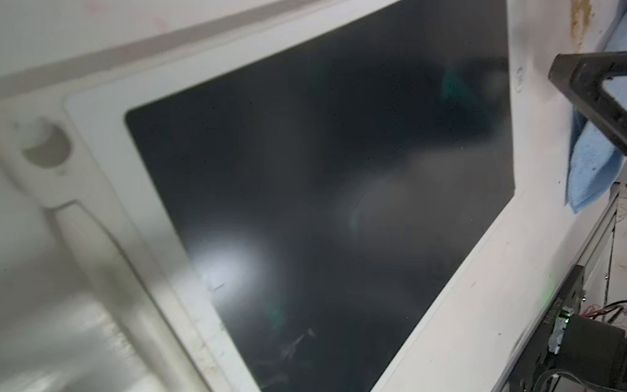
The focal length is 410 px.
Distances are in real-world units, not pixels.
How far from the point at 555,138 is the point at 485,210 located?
13.3cm

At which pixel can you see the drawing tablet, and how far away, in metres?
(307, 216), 0.144 metres

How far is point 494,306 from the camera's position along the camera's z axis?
0.282m

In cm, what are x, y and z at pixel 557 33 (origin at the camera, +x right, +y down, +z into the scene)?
(18.3, -11.3, 28.9)

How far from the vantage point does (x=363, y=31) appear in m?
0.150

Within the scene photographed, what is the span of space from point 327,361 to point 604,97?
19.8 cm

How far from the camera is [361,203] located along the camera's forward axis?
0.162 metres

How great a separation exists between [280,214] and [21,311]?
6.7 cm

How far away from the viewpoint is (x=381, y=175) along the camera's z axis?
0.168 metres

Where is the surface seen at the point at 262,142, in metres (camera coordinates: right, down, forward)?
(-0.014, -0.015, 0.128)

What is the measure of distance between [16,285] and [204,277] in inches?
1.61

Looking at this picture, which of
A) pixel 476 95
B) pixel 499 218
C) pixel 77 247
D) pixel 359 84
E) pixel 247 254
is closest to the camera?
pixel 77 247

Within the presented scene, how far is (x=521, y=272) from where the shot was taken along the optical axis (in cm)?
31.2

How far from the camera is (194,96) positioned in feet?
0.369

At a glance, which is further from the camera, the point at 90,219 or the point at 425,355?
the point at 425,355

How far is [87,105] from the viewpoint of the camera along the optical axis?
9.8cm

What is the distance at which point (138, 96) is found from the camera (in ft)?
0.342

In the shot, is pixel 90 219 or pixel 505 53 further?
pixel 505 53
